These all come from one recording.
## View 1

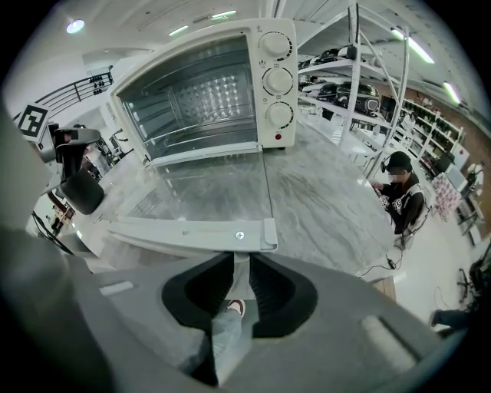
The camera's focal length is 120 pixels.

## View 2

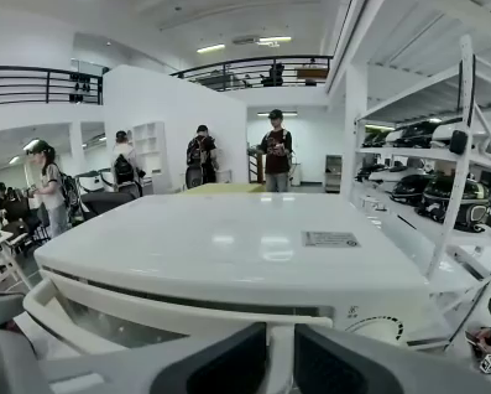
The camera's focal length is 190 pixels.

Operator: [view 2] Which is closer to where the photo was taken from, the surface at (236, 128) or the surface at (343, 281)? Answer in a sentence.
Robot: Between the surface at (236, 128) and the surface at (343, 281), the one closer to the camera is the surface at (343, 281).
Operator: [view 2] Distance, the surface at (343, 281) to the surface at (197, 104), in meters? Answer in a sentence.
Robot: The surface at (197, 104) lies at a distance from the surface at (343, 281) of about 4.213 m.
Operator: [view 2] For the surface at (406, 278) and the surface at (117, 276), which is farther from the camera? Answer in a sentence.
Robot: Given the surface at (406, 278) and the surface at (117, 276), the farther one from the lens is the surface at (117, 276).
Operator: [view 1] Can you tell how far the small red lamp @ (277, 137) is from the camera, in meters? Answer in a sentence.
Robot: The z-distance from the camera to the small red lamp @ (277, 137) is 0.229 m.
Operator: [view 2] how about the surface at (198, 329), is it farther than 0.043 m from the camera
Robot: yep
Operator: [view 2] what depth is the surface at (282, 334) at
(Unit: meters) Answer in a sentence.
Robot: The surface at (282, 334) has a depth from the camera of 0.087 m.
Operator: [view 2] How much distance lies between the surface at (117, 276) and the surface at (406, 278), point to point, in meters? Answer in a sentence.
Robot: Between the surface at (117, 276) and the surface at (406, 278), the distance is 0.208 m.
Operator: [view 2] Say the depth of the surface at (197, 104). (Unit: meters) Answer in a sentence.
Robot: The distance from the camera to the surface at (197, 104) is 3.711 m.
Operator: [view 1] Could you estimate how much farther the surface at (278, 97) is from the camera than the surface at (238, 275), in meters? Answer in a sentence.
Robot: The extra depth of the surface at (278, 97) over the surface at (238, 275) is 0.048 m.
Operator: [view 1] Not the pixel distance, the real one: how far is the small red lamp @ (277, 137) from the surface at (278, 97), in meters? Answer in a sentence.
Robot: A straight line from the small red lamp @ (277, 137) to the surface at (278, 97) would be 0.082 m long.
